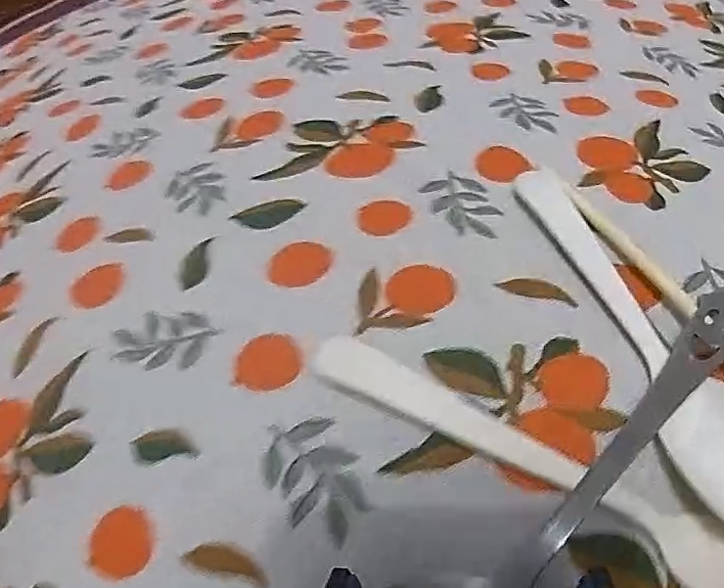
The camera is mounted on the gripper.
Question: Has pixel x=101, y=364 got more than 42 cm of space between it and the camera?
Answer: nope

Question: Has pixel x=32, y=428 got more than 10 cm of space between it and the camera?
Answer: yep

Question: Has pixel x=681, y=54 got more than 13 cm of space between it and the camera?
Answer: yep

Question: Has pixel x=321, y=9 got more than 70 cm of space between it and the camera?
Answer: nope

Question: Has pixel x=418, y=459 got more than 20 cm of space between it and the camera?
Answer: nope

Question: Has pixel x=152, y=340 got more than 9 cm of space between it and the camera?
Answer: yep

